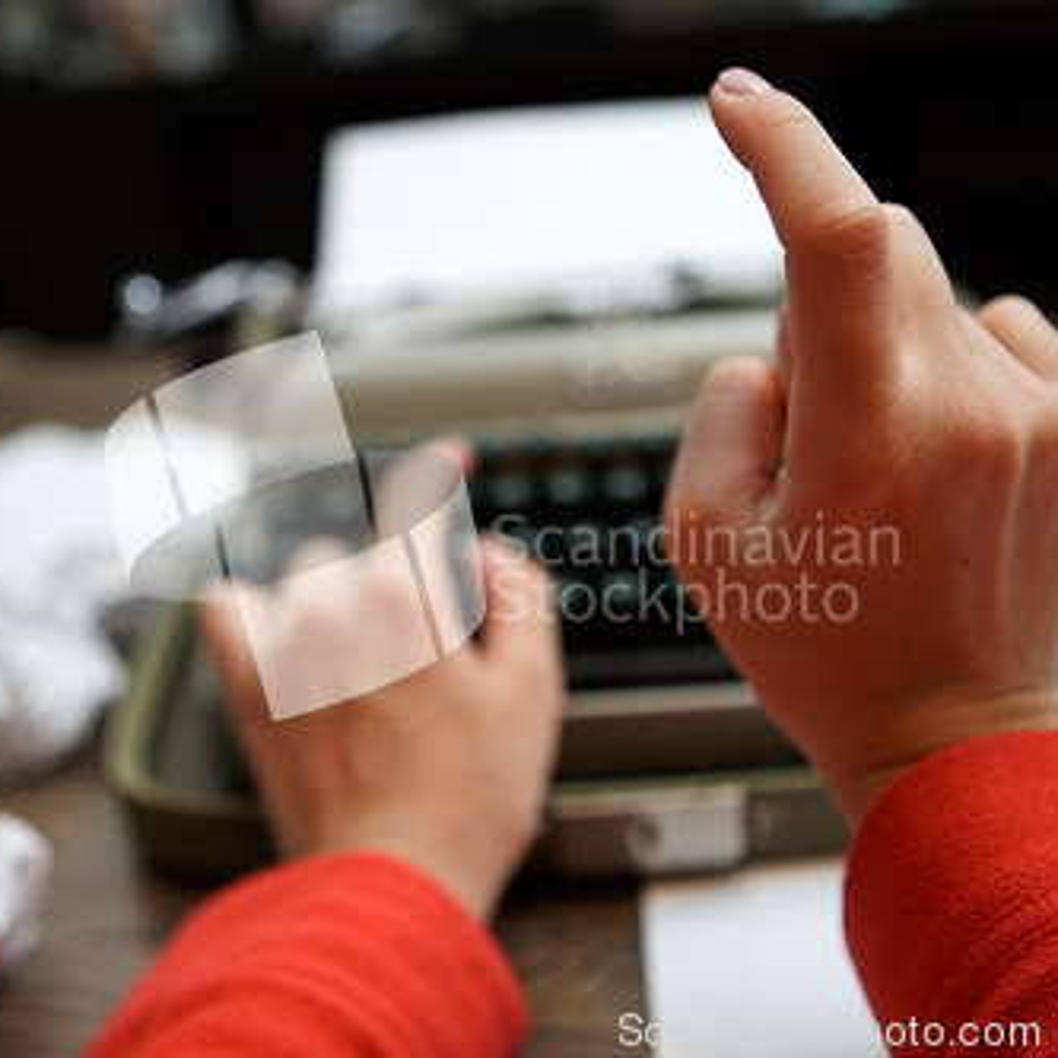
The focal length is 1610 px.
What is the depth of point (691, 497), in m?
0.349
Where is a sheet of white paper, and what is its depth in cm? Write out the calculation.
Location: (535, 208)
Endpoints: (322, 217), (754, 195)
Apparent span = sqrt((754 - 322)**2 + (217 - 195)**2) = 433 px
Real span ~ 19.2 cm
Depth = focal length * real span / apparent span = 1610 * 19.2 / 433 = 71.4 cm
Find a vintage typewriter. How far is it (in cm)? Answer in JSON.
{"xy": [627, 659], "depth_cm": 49.7}
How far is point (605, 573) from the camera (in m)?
0.555
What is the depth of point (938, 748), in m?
0.333
